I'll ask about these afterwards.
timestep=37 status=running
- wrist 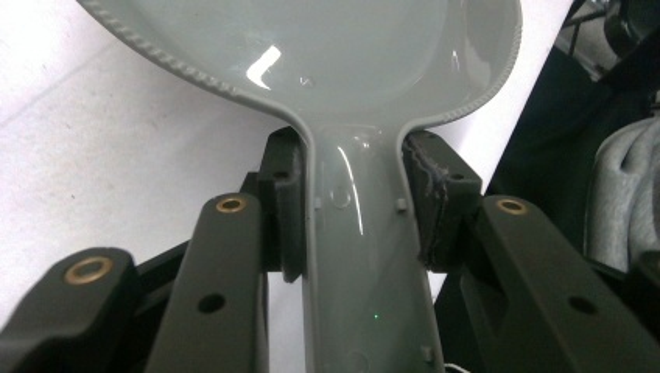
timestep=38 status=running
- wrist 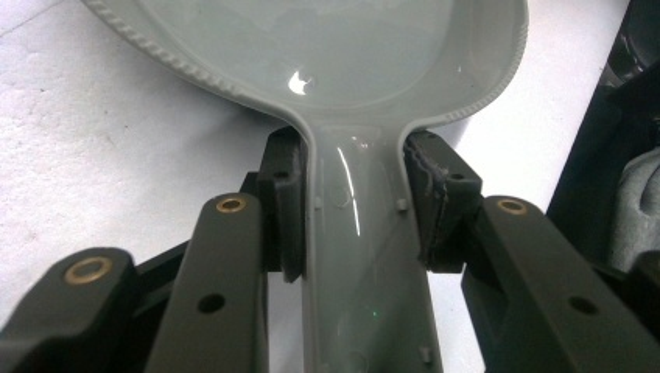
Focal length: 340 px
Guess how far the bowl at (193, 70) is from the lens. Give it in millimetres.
Around 88 mm
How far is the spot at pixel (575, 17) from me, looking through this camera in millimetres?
Around 208 mm
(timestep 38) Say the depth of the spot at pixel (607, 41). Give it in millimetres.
Around 213 mm
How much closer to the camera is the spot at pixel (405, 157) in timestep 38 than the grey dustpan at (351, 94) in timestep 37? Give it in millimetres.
29 mm
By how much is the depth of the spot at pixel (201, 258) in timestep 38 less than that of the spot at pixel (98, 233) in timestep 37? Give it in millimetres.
71 mm
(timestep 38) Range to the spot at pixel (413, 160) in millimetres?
Around 94 mm
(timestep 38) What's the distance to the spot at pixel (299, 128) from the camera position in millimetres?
Around 94 mm
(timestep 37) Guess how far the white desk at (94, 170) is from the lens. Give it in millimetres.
Around 140 mm
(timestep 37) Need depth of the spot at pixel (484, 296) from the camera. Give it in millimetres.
Around 75 mm
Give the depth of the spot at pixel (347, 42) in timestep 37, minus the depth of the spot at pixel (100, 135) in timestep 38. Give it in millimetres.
31 mm
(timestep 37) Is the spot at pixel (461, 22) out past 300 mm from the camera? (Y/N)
N
